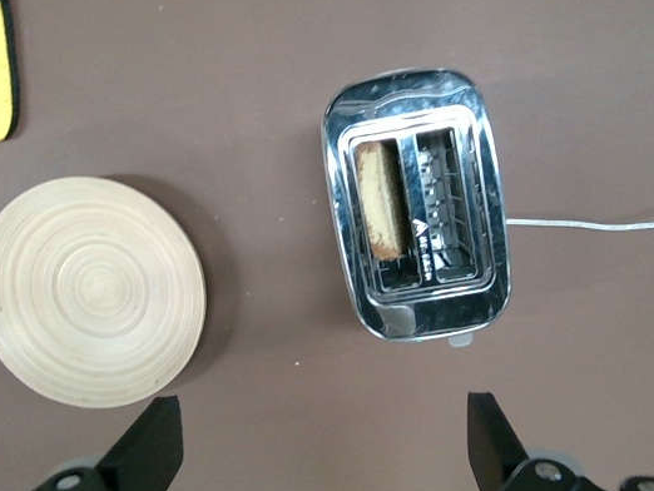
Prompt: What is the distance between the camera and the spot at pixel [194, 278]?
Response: 0.625 m

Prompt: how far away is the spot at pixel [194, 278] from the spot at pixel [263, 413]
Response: 0.213 m

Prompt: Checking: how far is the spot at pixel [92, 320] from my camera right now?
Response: 0.675 m

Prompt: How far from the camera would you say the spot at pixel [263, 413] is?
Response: 0.680 m

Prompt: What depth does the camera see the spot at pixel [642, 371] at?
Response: 0.615 m

